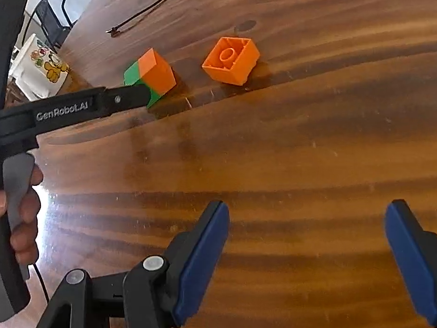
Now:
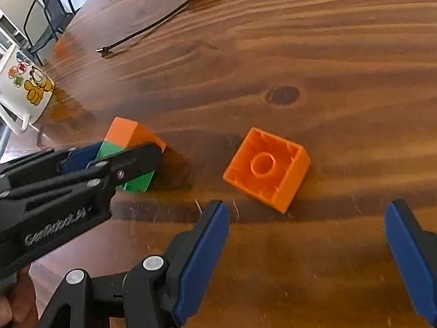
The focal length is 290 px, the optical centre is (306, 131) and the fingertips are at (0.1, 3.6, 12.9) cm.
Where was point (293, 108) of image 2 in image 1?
[251, 31]
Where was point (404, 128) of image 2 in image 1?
[324, 28]
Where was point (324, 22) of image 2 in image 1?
out of view
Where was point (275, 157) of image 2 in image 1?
[234, 49]
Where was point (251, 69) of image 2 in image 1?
[224, 16]
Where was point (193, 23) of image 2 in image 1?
out of view
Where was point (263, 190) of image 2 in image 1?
[226, 66]
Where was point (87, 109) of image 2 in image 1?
[100, 75]
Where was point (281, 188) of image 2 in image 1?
[237, 61]
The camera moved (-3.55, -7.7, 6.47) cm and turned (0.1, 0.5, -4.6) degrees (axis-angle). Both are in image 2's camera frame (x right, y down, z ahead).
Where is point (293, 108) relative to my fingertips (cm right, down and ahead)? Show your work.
Match in image 1: (251, 31)
Lens distortion: too large to triangulate
Estimated depth ~ 17.8 cm
Right of the camera = (x - centre x) * depth / focal length = (293 - 306) * 17.8 / 290 = -0.8 cm
Down from the camera = (y - centre y) * depth / focal length = (108 - 131) * 17.8 / 290 = -1.4 cm
Offset = (right, down, depth) - fingertips = (-0.8, -1.4, 17.8) - (0.1, 3.6, 12.9) = (-0.9, -5.0, 4.9) cm
Between the fingers? no
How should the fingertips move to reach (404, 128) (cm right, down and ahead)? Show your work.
Match in image 1: (324, 28)
Lens distortion: small
With the camera's turn undone = (324, 28) rotated by (-0.1, -0.5, 4.6) degrees = (330, 30)
Shift in y = 30 - 128 = -98 px
Pixels from centre = 30 - 131 = -101 px
Depth = (focal length * move down - pixels from centre * move ahead) / shift = (290 * (-7.7) - (-101) * 6.47) / (-98) = (-2233 - (-653.47)) / (-98) = -1579.53 / (-98) = 16.1 cm
Right of the camera ~ 5.7 cm
Down from the camera ~ -0.2 cm
Offset = (right, down, depth) - fingertips = (5.7, -0.2, 16.1) - (0.1, 3.6, 12.9) = (5.6, -3.8, 3.2) cm
Between the fingers? no
